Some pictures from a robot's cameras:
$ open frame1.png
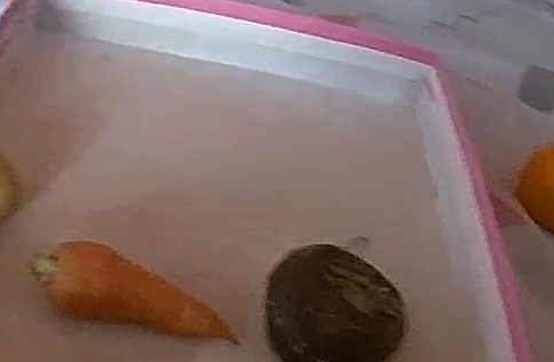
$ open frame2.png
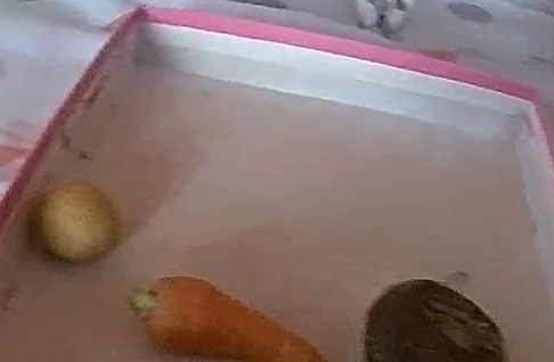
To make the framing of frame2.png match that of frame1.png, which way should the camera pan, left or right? Right.
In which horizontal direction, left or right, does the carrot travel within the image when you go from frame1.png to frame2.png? Right.
